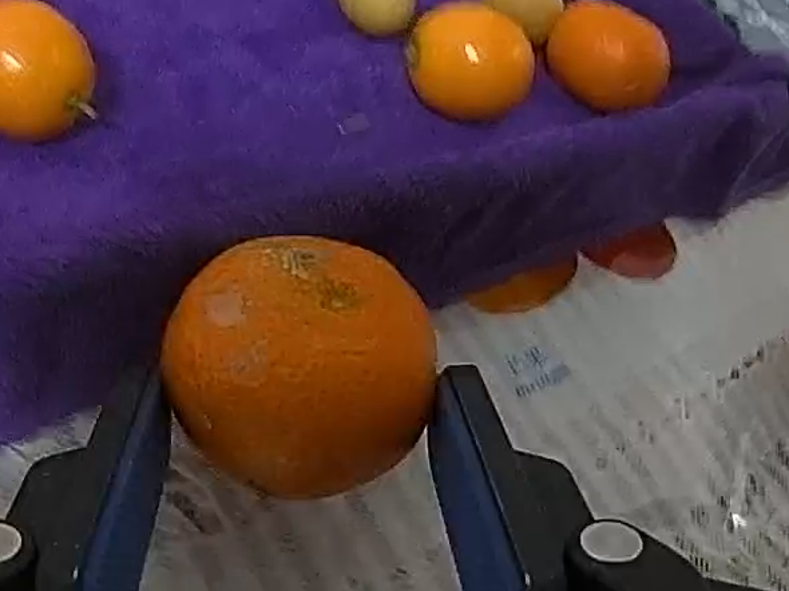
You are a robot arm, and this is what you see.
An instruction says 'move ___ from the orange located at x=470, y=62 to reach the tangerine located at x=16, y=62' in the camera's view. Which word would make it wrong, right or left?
right
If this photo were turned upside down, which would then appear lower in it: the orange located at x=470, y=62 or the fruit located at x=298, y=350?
the orange
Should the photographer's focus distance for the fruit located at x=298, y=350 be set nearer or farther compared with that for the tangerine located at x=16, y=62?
nearer
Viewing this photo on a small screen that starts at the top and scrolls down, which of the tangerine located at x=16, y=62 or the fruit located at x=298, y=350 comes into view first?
the tangerine
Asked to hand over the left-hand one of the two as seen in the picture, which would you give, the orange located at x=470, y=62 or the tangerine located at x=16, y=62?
the tangerine
